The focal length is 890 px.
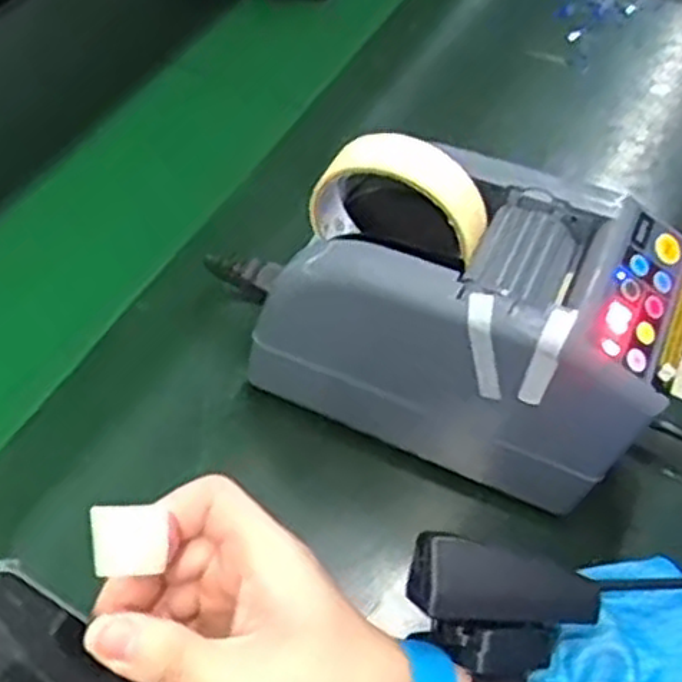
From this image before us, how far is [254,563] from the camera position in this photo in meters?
0.307

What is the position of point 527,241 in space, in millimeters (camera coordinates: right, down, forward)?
(92, -49, 434)

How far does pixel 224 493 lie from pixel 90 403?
224 mm

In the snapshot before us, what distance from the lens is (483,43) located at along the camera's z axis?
0.777m

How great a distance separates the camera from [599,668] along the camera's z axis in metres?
0.334

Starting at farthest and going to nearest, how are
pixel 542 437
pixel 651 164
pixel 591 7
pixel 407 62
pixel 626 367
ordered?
1. pixel 591 7
2. pixel 407 62
3. pixel 651 164
4. pixel 542 437
5. pixel 626 367

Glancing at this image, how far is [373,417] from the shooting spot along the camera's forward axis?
480 millimetres

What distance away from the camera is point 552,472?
0.446 metres

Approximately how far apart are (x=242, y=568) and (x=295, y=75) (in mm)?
512

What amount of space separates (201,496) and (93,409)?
0.219 m

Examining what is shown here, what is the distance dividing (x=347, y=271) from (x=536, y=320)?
0.304 ft

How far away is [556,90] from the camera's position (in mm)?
757

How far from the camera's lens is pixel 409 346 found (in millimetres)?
427

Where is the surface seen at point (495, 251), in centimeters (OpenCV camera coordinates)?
(7.4, -4.3, 42.3)

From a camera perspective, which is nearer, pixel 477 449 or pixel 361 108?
pixel 477 449

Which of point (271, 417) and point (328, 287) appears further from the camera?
point (271, 417)

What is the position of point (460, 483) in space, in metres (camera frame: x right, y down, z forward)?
(0.067, 0.080, 0.490)

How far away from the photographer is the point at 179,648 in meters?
0.299

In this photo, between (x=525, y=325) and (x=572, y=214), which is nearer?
(x=525, y=325)

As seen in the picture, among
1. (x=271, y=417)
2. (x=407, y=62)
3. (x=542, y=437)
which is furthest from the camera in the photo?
(x=407, y=62)

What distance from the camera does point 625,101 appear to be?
730mm

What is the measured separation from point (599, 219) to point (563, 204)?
1.9 cm

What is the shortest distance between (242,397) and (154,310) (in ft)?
0.265
